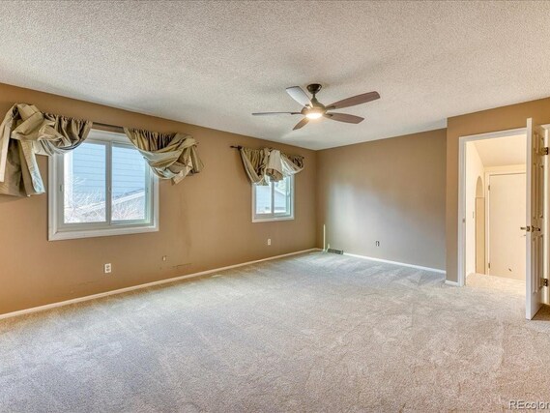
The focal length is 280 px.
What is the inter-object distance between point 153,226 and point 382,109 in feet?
11.7

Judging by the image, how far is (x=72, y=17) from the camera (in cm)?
182

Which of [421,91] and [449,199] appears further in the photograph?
[449,199]

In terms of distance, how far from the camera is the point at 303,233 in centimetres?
637

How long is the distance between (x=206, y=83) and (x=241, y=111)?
0.94 m

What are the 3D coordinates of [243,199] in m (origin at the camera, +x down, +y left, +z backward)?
(-0.12, 0.60, -5.13)

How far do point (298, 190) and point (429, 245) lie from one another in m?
2.74

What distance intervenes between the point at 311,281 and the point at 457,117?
10.2ft

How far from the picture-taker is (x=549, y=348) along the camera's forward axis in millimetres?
2372

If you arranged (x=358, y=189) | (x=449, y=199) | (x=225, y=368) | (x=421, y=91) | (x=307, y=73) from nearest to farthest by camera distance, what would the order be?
(x=225, y=368) < (x=307, y=73) < (x=421, y=91) < (x=449, y=199) < (x=358, y=189)

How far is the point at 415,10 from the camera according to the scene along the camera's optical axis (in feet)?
5.96

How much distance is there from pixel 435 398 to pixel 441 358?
525 mm

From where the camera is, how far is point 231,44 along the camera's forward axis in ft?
7.08

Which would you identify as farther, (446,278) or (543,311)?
(446,278)

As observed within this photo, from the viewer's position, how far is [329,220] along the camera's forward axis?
6426mm

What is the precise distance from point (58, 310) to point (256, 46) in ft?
11.2

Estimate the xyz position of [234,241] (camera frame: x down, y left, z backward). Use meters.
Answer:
(0.63, 0.75, -4.99)

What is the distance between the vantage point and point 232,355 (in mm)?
2181

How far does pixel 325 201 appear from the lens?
649 centimetres

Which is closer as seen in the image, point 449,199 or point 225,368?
point 225,368

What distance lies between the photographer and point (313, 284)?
13.1 ft

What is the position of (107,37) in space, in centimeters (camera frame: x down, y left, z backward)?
(-128, 127, -204)

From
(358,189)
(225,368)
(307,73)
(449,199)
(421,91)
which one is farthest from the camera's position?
(358,189)
